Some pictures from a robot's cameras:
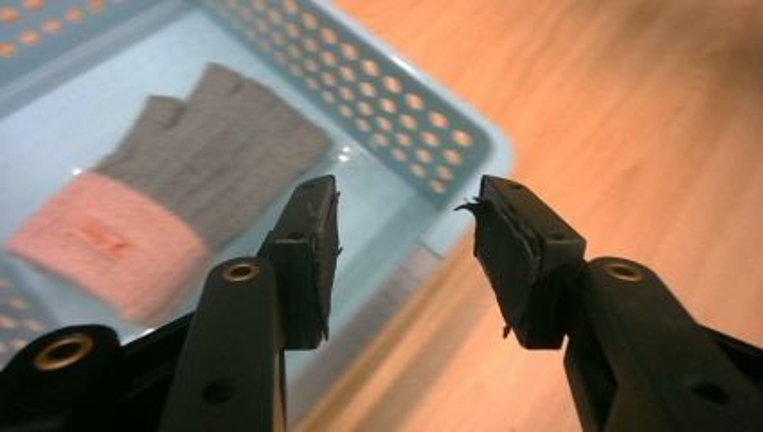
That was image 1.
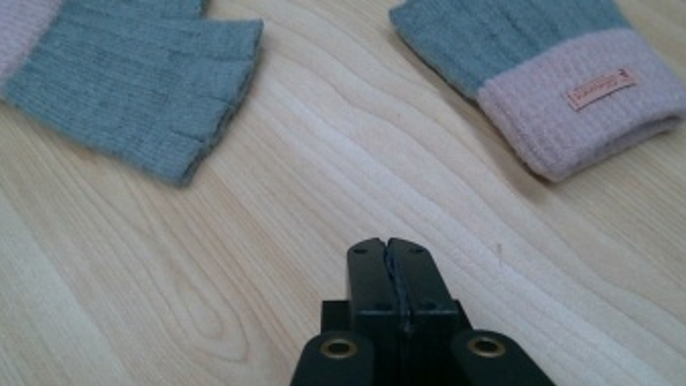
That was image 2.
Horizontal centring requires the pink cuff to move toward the left.
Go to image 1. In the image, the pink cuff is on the left.
